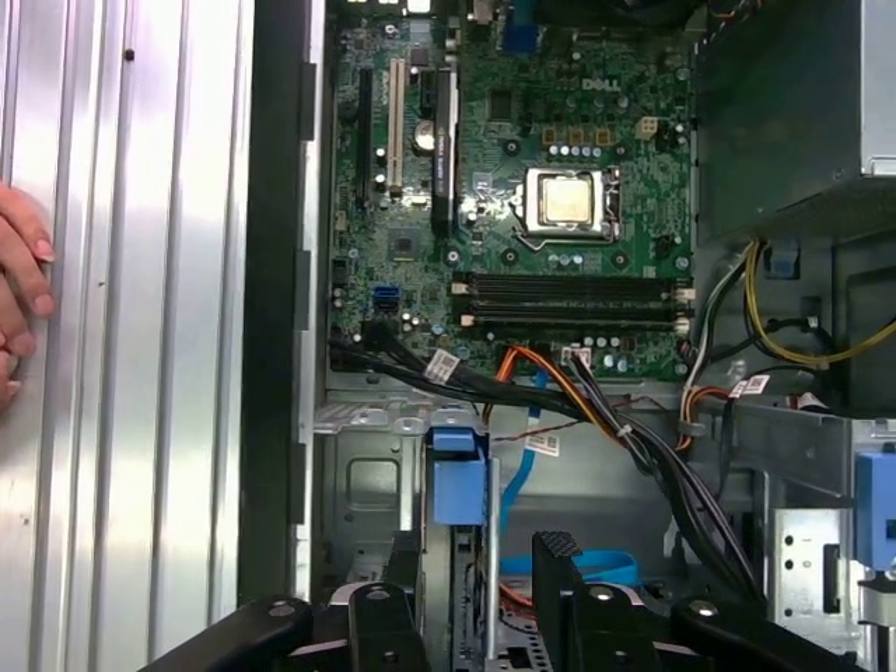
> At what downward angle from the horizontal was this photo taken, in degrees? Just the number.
86
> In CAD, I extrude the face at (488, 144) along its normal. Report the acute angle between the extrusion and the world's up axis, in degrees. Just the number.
1
